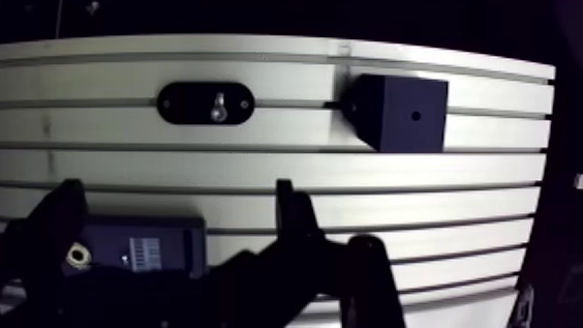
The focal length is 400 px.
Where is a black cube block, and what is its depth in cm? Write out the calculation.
Pixel: (394, 106)
Opposite edges: (391, 151), (395, 76)
Apparent size = √((395 - 391)² + (151 - 76)²) = 75 px
Actual size ≈ 7.3 cm
Distance = focal length · actual size / apparent size = 400 · 7.3 / 75 = 38.9 cm
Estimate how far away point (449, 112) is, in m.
0.449
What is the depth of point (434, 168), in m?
0.457
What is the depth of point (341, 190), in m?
0.461
